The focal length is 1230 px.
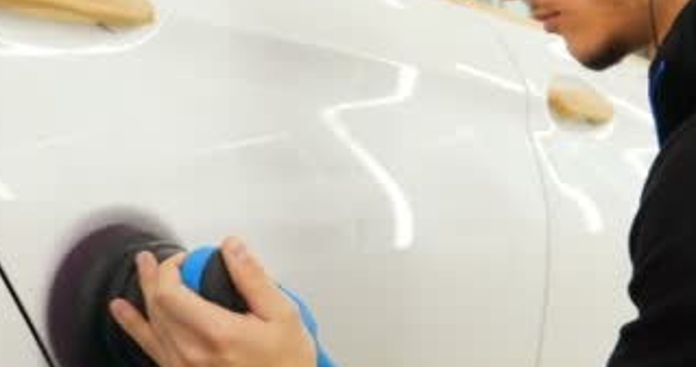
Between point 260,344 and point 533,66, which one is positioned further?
point 533,66

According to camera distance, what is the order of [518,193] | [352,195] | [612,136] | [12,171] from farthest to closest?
[612,136] → [518,193] → [352,195] → [12,171]

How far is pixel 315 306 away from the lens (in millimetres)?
1217

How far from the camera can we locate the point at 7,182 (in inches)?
36.6

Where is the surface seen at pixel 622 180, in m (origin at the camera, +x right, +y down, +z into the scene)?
(0.44, -0.01, 1.97)

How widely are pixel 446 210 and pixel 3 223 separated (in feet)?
2.10

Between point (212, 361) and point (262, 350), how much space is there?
0.15 ft

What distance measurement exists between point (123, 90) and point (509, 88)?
79cm

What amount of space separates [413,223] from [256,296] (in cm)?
36

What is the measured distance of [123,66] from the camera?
1.06m

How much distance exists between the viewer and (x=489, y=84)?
166 centimetres

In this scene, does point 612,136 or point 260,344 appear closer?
point 260,344

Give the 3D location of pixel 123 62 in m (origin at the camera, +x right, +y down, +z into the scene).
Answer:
(-0.19, -0.10, 1.06)

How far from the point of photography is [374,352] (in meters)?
1.32

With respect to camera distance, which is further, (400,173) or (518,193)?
(518,193)

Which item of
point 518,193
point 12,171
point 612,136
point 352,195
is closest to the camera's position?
point 12,171

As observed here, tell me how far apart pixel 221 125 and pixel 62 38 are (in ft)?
0.60

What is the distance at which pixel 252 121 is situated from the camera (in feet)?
3.85

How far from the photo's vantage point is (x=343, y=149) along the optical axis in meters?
1.29

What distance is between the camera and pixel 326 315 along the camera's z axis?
4.04 feet

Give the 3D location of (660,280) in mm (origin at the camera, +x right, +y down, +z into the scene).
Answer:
(233, 73, 920)

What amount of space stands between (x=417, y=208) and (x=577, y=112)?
0.59m

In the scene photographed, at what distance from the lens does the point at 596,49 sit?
126 cm
